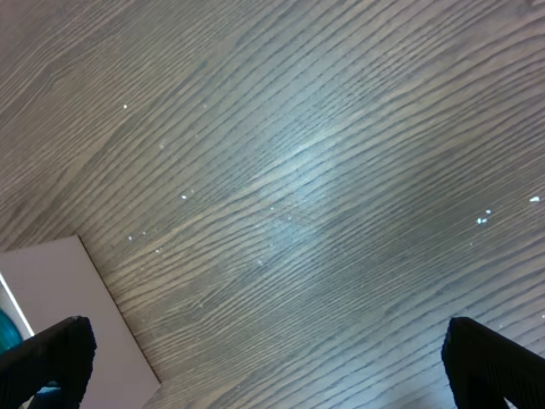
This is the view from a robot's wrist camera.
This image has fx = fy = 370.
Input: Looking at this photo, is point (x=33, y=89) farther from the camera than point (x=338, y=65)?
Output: yep
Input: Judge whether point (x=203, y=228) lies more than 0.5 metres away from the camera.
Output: nope
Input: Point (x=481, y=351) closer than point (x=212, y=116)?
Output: yep
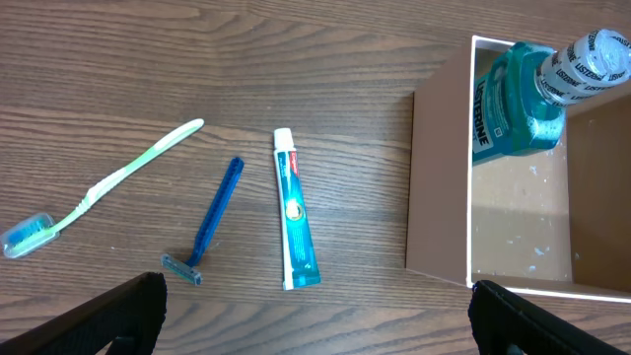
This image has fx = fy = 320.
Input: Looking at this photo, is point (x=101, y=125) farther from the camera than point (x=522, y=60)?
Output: yep
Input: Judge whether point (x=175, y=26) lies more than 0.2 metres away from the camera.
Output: yep
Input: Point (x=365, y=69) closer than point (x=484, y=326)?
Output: nope
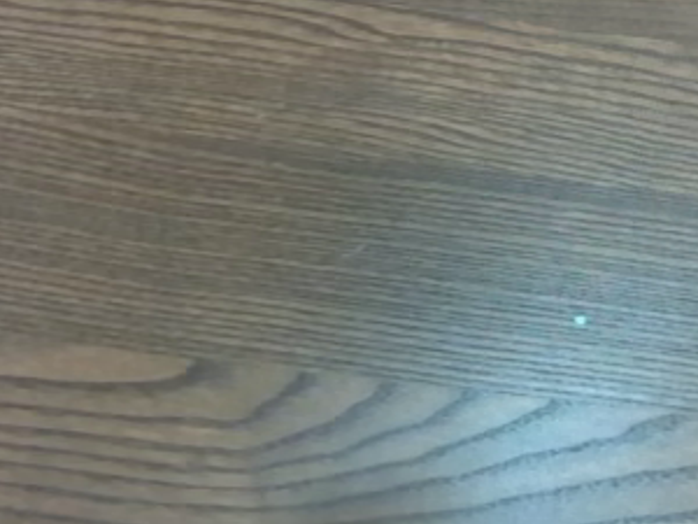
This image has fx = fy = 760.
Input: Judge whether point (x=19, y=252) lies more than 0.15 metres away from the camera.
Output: yep
